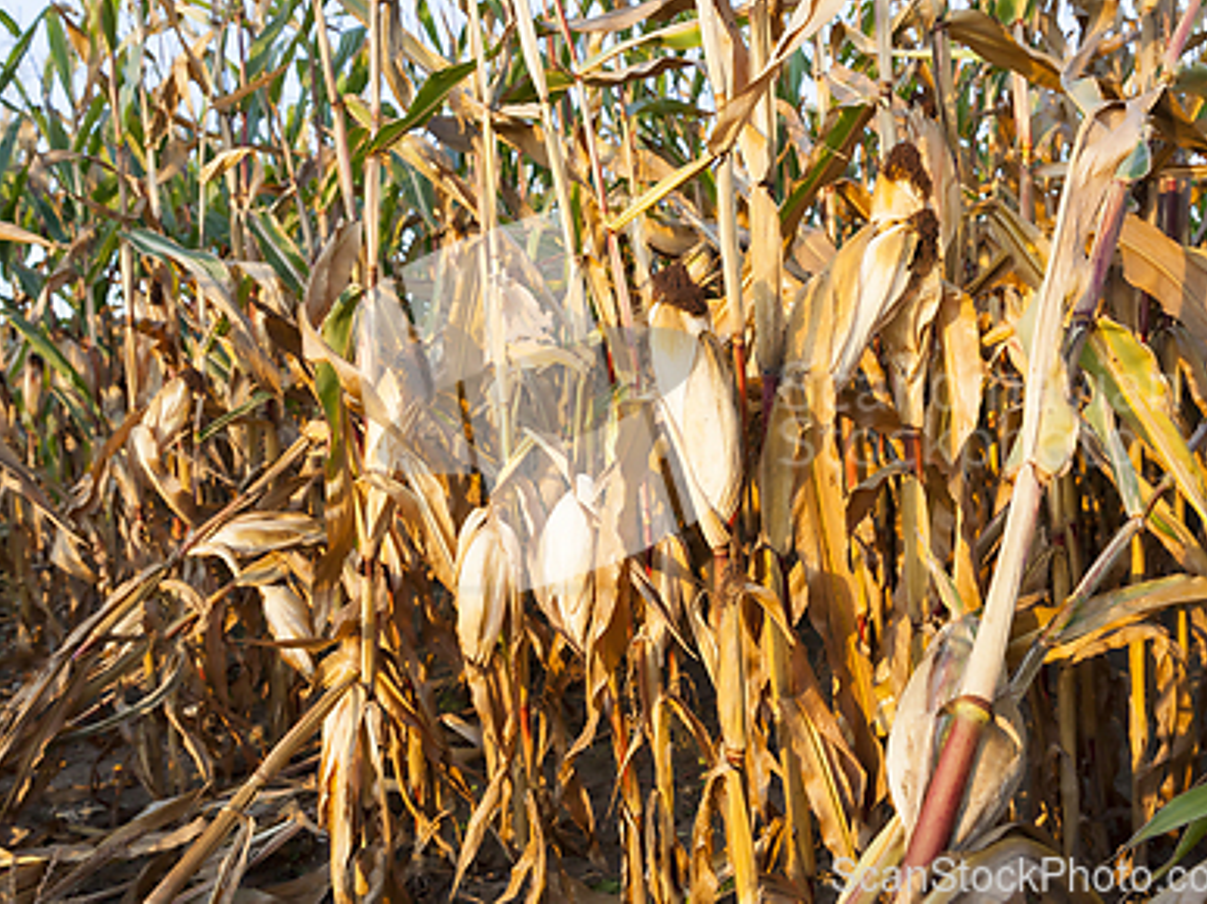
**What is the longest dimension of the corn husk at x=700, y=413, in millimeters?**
249

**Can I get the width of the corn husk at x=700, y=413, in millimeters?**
66

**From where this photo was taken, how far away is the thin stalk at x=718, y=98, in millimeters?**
974

